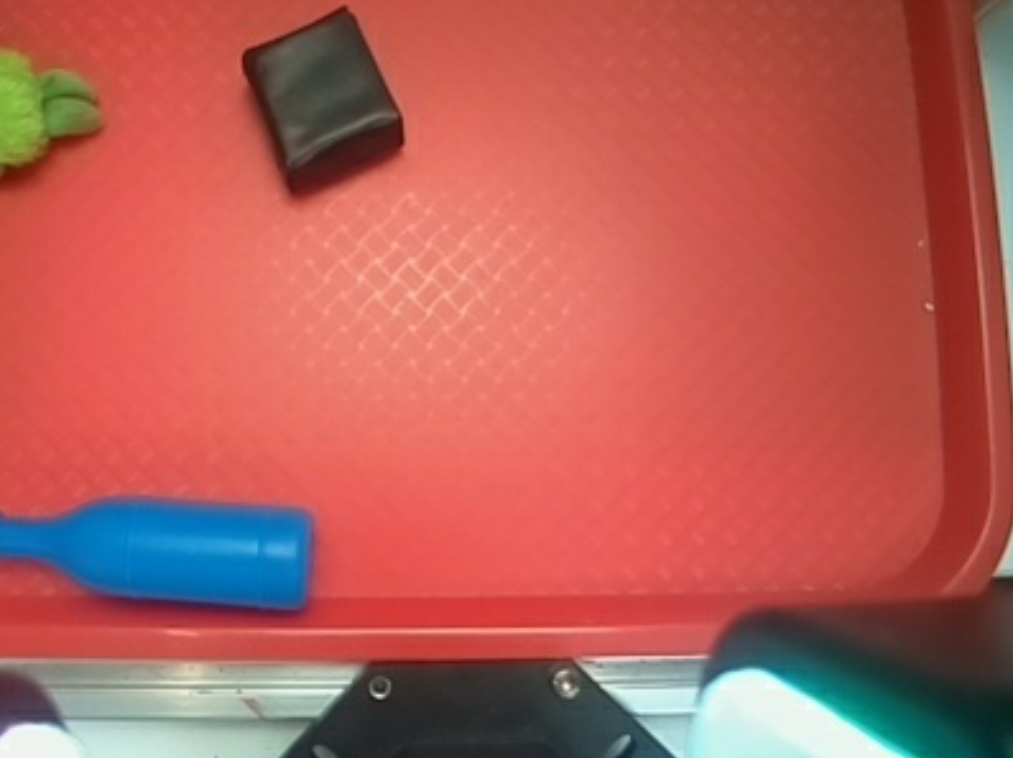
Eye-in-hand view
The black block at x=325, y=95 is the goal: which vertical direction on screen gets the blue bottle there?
up
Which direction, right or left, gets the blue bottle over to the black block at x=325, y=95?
right
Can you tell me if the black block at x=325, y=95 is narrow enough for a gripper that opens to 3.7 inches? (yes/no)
Yes
